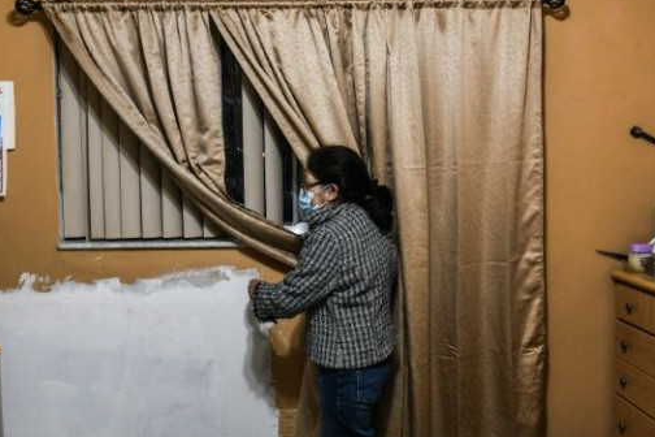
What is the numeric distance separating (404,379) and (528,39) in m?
1.42

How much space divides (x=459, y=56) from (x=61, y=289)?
1.86 metres

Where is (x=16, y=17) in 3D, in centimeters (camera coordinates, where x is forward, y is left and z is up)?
(230, 125, 81)

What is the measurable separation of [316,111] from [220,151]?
1.36 feet

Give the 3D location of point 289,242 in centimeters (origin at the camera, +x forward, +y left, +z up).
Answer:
(231, 15, -9)

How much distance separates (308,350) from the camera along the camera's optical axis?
2.02m

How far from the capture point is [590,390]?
8.20 ft

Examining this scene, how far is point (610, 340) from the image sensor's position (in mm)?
2495

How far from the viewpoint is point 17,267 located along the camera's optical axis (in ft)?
7.78

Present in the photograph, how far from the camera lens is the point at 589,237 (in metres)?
2.46

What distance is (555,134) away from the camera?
2413 millimetres

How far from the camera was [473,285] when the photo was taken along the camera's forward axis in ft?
7.65

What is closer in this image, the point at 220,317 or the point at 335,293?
the point at 335,293

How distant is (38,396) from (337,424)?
1276 mm

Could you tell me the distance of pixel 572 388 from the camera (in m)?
2.50

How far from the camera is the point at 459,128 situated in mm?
2290

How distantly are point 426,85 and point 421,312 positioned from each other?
0.89m

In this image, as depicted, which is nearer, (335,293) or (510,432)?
(335,293)

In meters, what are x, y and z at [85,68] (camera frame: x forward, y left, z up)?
(2.21, 0.93, 0.58)

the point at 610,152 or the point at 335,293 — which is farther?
the point at 610,152

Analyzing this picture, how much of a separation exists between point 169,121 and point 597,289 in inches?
74.7
